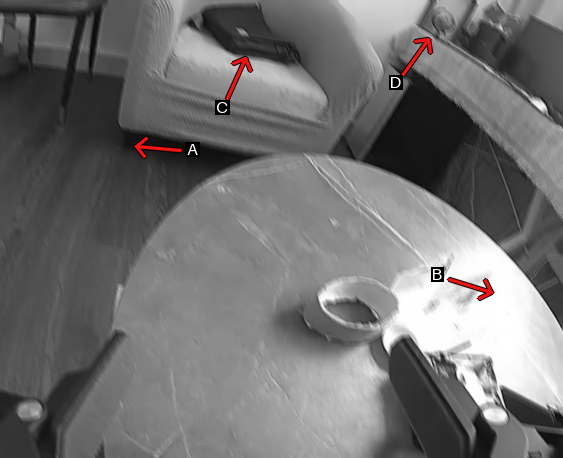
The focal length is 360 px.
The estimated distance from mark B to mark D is 54.8 in.
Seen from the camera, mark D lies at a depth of 51.4 in.
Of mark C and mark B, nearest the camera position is mark B.
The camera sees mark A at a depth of 42.6 in.
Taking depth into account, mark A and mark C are 17.7 in apart.
